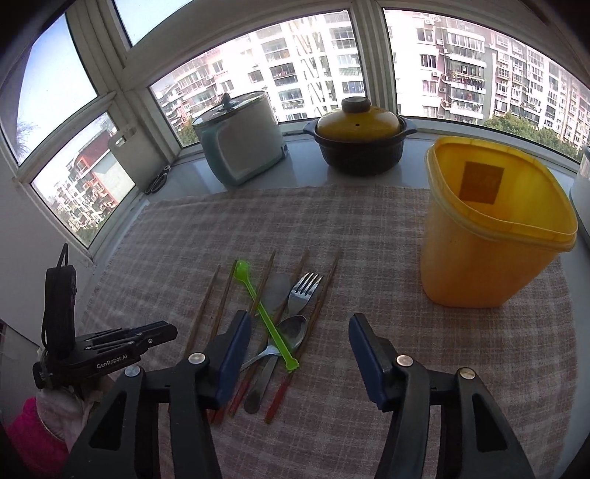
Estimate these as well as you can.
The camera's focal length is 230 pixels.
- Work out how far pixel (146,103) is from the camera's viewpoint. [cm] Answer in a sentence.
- Along the camera's viewing axis, pixel (146,103) is 49 cm out.
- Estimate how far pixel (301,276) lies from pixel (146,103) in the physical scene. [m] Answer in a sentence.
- Taking depth into account, pixel (146,103) and pixel (301,276) are 0.75 m apart.
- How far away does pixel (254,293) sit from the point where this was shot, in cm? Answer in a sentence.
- In this image, the depth of pixel (254,293) is roughly 27 cm.
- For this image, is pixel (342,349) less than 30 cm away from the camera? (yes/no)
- Yes
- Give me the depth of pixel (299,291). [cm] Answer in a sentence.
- The z-distance from the camera to pixel (299,291) is 25 cm.
